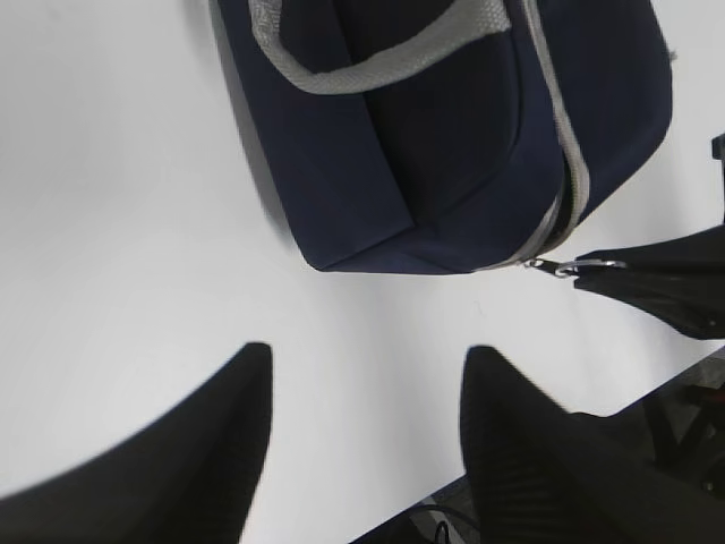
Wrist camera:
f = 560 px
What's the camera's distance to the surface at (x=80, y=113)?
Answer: 14 inches
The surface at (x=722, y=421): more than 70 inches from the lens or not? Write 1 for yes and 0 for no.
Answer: 0
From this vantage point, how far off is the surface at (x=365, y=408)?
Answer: 17 inches
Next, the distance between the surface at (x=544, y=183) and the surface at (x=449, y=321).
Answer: 10 inches
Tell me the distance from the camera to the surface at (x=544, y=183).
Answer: 9 inches
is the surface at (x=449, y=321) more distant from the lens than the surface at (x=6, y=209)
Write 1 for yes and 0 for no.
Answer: 1
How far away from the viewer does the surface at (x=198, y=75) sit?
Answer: 15 inches
